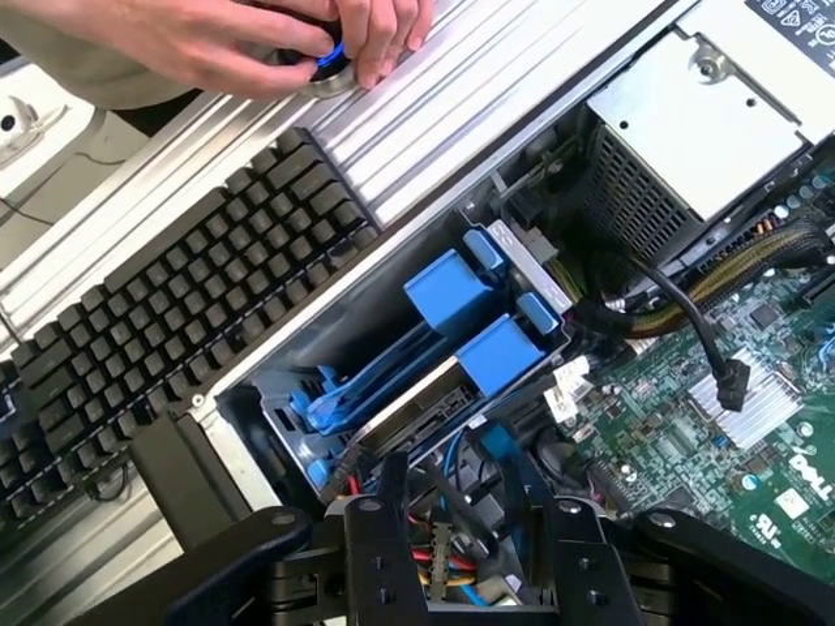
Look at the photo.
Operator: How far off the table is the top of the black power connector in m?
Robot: 0.091
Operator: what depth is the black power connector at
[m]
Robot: 0.244
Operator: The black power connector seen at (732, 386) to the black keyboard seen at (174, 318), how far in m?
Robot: 0.346
